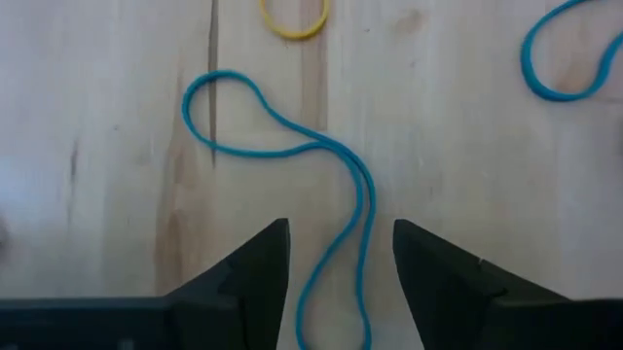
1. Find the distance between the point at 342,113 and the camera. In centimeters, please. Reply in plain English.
That's 12.3 cm.
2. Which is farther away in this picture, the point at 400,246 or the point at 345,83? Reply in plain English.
The point at 345,83 is the more distant one.
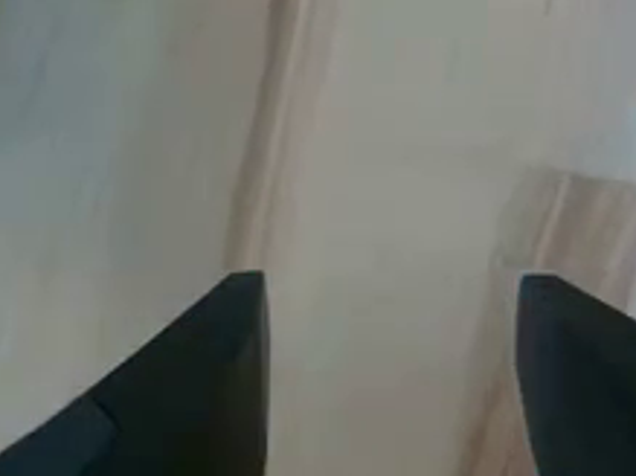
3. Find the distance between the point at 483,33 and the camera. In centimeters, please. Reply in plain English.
That's 20.0 cm.
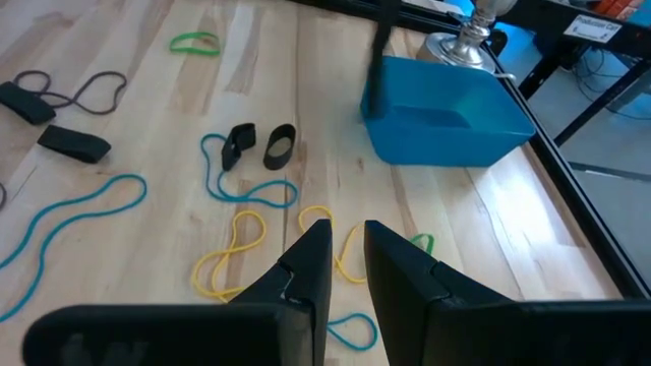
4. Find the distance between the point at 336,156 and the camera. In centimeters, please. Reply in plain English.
That's 36.9 cm.
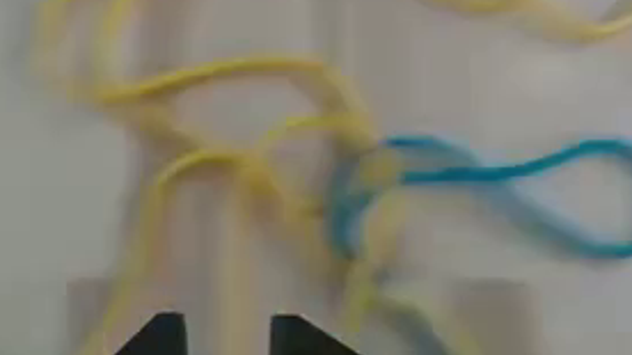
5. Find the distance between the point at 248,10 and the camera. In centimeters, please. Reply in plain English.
That's 18.4 cm.
